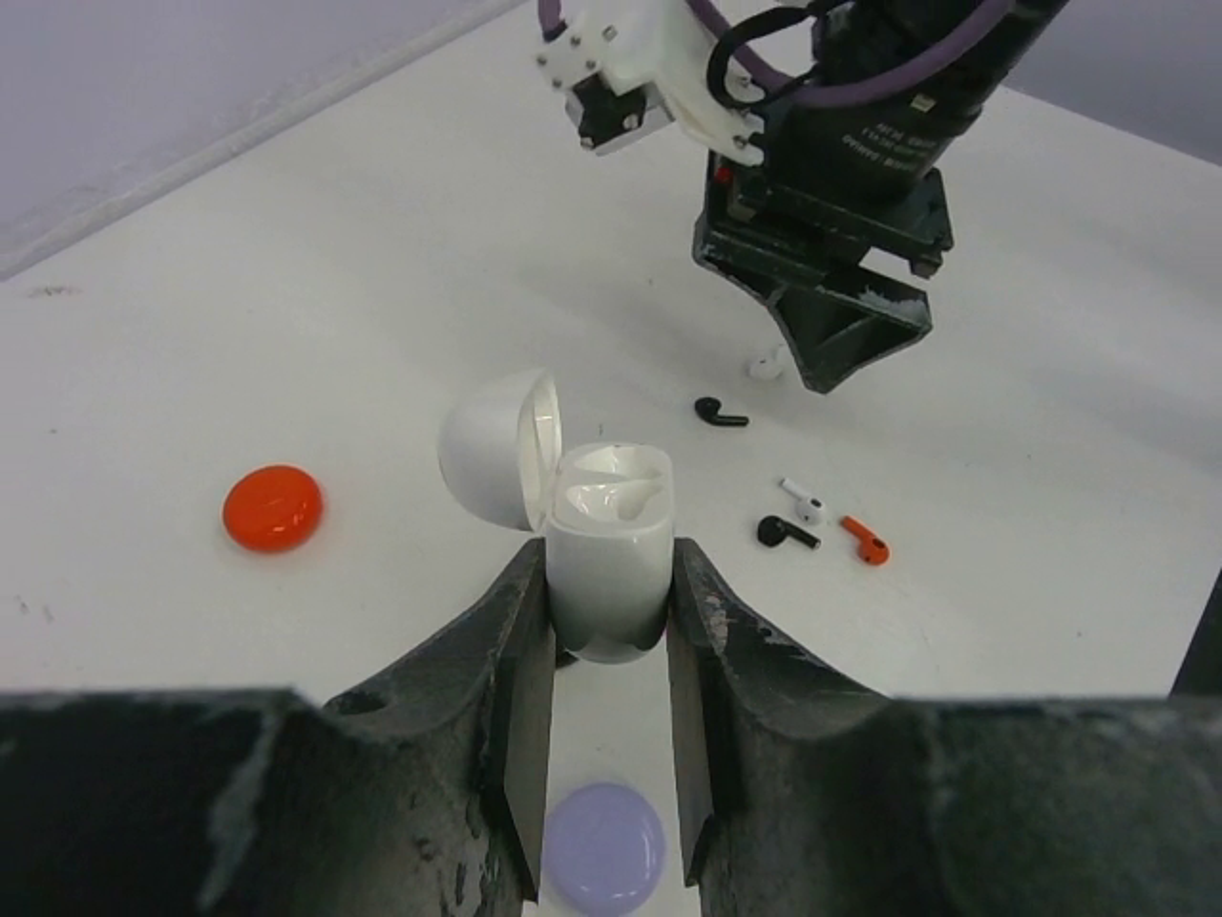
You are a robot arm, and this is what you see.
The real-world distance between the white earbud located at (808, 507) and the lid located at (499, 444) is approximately 30.6 cm.
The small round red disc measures 4.8 cm across.
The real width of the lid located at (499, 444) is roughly 2.1 cm.
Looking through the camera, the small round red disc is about 38.2 cm away.
